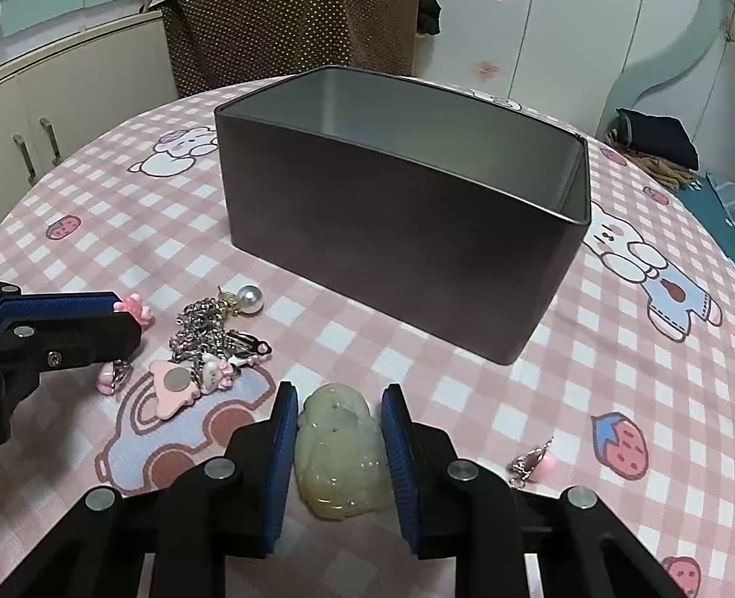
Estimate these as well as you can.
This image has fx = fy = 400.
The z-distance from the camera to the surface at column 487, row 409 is 0.135 meters.
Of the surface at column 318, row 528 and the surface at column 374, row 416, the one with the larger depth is the surface at column 374, row 416.
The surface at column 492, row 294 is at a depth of 0.131 meters.
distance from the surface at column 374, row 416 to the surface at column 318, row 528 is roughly 0.042 meters
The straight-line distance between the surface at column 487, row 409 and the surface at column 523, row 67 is 1.489 meters.
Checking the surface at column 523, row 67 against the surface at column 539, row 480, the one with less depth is the surface at column 539, row 480.
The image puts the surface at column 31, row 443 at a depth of 0.100 meters.
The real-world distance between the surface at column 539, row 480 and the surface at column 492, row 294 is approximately 0.067 meters.
